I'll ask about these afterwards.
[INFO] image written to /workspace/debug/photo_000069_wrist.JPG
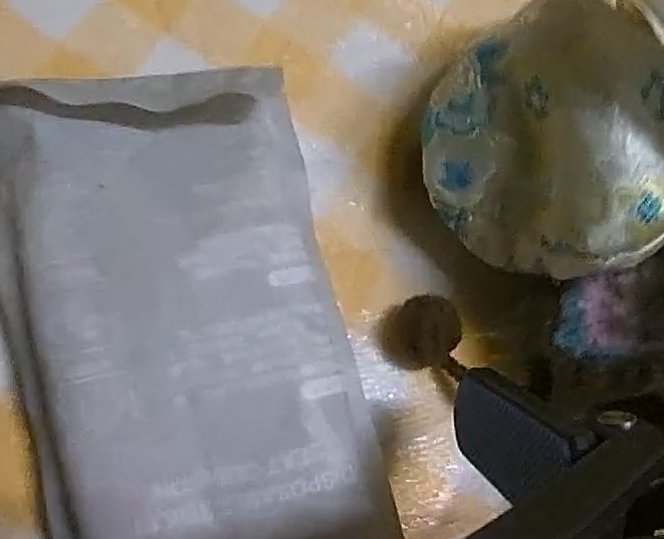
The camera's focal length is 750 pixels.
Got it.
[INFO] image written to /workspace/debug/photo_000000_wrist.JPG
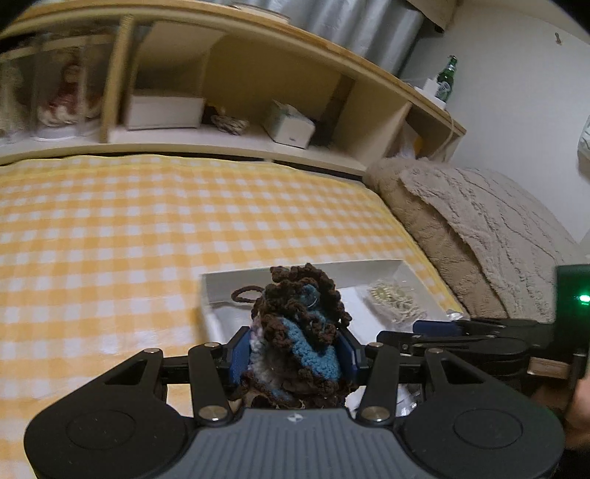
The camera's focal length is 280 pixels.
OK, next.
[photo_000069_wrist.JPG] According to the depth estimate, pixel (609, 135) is 0.155 m from the camera.
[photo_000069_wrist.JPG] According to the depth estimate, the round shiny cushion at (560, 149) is 0.160 m from the camera.
